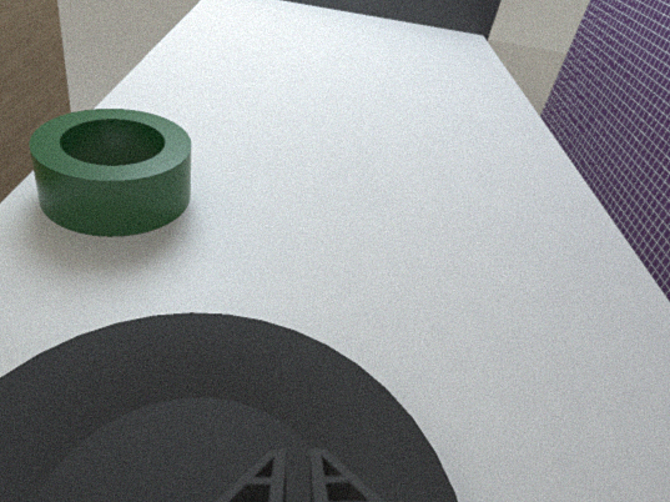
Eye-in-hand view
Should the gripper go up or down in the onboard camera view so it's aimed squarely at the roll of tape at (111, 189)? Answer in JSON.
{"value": "up"}

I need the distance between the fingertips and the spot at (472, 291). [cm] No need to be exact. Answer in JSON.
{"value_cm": 32}

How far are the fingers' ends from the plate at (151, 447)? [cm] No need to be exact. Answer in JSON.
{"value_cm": 18}

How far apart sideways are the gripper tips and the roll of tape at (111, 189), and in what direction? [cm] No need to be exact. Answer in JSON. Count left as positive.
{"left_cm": 13}

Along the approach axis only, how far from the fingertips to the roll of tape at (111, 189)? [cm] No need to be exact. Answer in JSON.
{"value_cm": 26}

